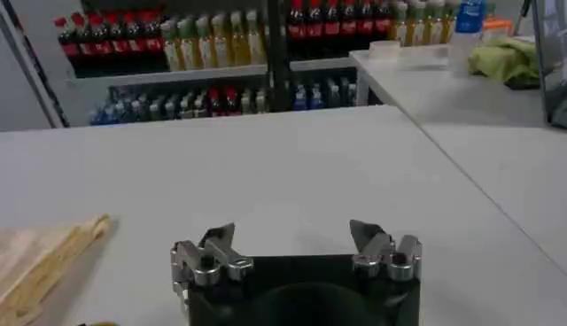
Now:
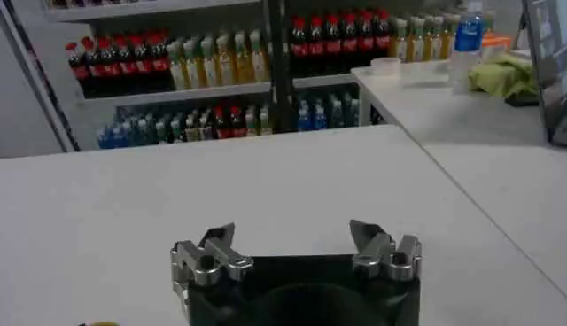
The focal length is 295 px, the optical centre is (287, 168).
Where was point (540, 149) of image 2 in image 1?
[540, 130]
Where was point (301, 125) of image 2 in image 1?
[298, 108]
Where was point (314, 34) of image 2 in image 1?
[313, 16]
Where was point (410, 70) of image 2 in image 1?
[409, 54]
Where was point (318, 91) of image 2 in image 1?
[315, 75]
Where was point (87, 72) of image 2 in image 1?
[77, 49]
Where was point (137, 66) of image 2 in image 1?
[130, 45]
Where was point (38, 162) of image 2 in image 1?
[27, 138]
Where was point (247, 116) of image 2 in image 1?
[244, 99]
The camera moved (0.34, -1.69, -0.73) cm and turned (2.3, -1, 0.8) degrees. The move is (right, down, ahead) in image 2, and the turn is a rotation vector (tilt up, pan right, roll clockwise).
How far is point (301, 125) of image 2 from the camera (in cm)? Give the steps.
In image 1: (298, 108)
Lens distortion: small
Without the rotation = (298, 108) rotated by (-2.3, 1, -0.8) degrees = (302, 120)
Disparity in y = 120 − 125 = -5 px, too small to triangulate
Depth ≈ 137.9 cm
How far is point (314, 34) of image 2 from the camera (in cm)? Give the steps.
In image 1: (313, 16)
Lens distortion: small
Without the rotation = (313, 16) rotated by (-2.3, 1, -0.8) degrees = (316, 30)
Disparity in y = 30 − 34 = -4 px, too small to triangulate
Depth ≈ 124.5 cm
